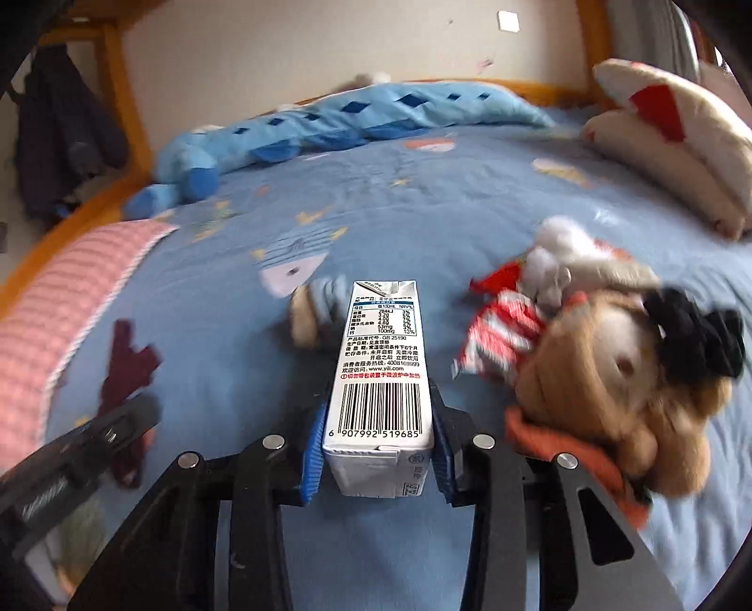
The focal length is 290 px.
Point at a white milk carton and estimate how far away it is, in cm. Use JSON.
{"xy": [377, 434], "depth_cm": 8.8}
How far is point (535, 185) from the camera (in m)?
0.387
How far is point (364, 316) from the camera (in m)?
0.141
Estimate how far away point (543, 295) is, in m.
0.175
